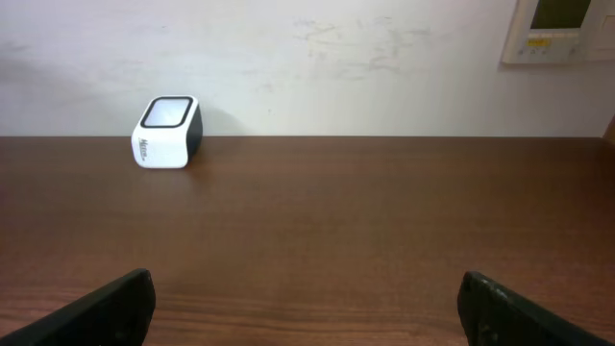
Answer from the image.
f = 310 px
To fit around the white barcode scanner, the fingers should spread 11.3 centimetres.
